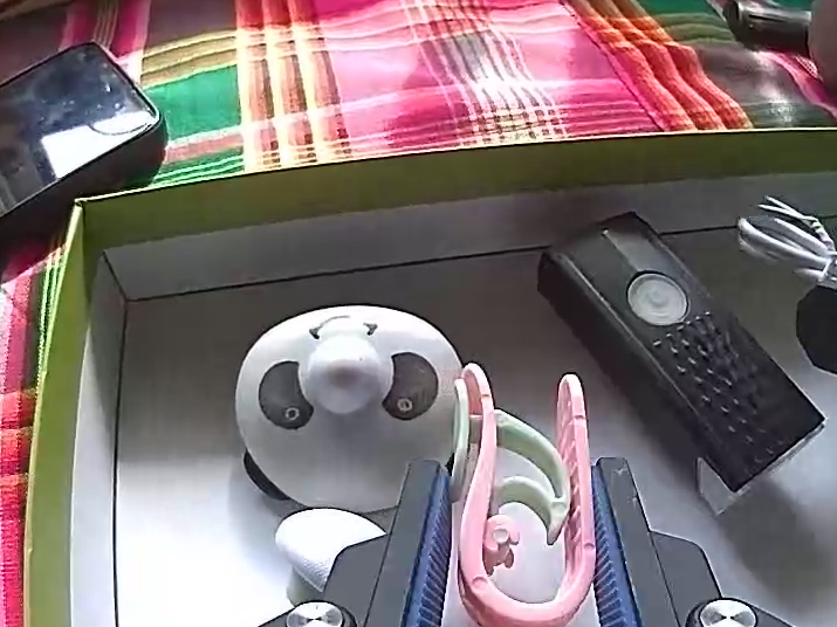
Which would a vertical shutter slit moving right-to-left across the frame expose last, the panda-faced toy or the black remote?

the panda-faced toy

If the image were mirrored left to right before planning, on which side, right or left, would the black remote appear?

left

